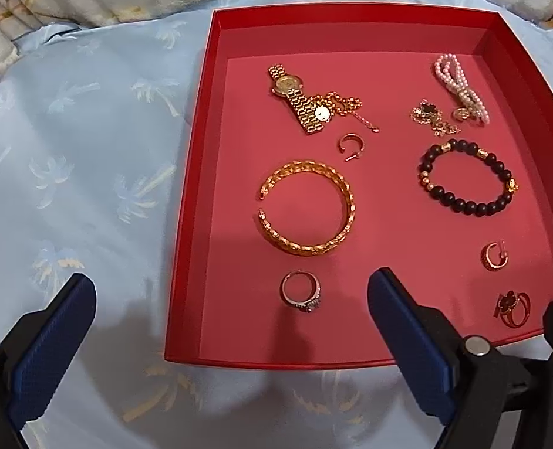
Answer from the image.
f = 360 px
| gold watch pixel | (x=296, y=98) |
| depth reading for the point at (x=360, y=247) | 0.200 metres |
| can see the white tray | NO |
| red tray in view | YES |
